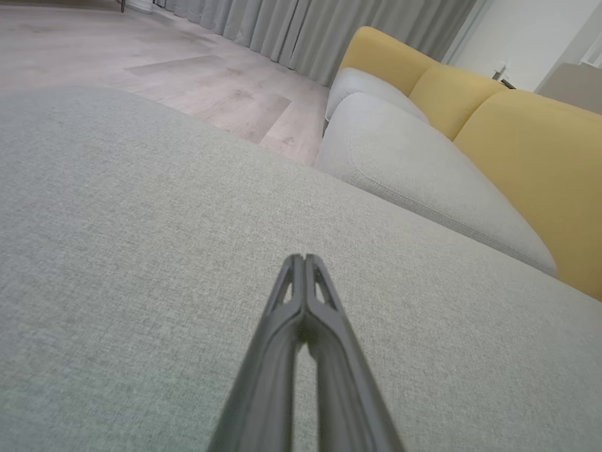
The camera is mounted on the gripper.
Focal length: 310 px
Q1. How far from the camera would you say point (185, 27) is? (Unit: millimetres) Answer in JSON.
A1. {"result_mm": 2792}

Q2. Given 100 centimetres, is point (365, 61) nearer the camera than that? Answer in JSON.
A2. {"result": false}

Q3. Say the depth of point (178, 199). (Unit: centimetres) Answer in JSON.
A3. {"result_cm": 23.1}

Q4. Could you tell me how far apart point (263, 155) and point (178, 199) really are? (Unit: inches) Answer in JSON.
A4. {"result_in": 6.7}

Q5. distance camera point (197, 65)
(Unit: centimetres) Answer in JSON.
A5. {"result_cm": 196.0}

